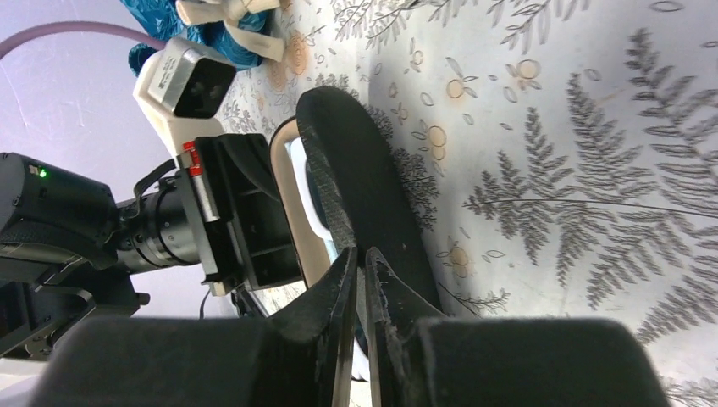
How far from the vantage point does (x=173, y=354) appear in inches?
1.24

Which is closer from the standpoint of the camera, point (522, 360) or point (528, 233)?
point (522, 360)

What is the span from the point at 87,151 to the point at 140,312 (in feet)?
1.138

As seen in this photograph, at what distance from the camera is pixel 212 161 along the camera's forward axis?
219 mm

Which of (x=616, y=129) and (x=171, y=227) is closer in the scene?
(x=616, y=129)

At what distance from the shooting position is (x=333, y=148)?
15.7 centimetres

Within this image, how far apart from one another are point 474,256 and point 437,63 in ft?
0.297

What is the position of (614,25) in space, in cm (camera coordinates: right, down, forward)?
(7.4, -5.3, 10.6)

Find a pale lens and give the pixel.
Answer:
(306, 199)

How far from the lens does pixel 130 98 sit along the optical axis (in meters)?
0.580

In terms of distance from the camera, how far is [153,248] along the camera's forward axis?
24.4cm

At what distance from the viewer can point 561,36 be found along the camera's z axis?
11.8 centimetres

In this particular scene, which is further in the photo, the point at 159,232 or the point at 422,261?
the point at 159,232

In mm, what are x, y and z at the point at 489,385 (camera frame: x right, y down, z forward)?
(10, 14, 30)

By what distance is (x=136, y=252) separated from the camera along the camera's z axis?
0.249 meters

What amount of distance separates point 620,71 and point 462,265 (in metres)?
0.105

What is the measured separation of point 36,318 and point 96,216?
8.9cm

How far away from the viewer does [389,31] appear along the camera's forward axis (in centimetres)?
18.1
